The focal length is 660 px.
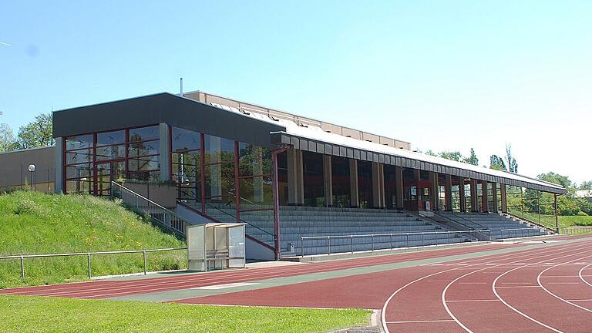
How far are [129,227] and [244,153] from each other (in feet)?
28.3

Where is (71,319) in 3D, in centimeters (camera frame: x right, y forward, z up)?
(-411, 1217, -280)

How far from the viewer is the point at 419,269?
26.9 metres

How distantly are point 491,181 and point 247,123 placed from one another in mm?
32836

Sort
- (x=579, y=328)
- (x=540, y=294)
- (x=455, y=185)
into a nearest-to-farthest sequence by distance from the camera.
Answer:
1. (x=579, y=328)
2. (x=540, y=294)
3. (x=455, y=185)

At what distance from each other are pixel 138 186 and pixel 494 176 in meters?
36.5

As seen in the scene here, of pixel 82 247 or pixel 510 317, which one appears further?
pixel 82 247

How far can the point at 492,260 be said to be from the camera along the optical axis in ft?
103

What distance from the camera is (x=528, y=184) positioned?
69.1 metres

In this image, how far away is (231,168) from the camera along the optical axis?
128ft

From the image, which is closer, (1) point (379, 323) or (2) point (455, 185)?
(1) point (379, 323)

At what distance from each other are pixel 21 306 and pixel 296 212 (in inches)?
1177

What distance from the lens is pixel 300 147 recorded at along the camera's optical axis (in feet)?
114

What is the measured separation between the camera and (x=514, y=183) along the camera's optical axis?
67.0m

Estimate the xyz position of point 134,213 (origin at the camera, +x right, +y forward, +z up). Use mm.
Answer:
(-8692, 35781, -2552)

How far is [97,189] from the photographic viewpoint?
4178cm

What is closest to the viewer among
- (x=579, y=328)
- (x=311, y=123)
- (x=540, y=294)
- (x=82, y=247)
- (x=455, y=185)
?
(x=579, y=328)

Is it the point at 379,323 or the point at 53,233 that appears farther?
the point at 53,233

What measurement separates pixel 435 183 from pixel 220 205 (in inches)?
1326

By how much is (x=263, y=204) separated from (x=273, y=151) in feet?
20.1

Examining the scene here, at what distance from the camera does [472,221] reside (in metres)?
64.9

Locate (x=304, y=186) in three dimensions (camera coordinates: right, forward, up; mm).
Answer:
(652, 48875, -1502)

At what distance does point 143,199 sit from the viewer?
123 ft
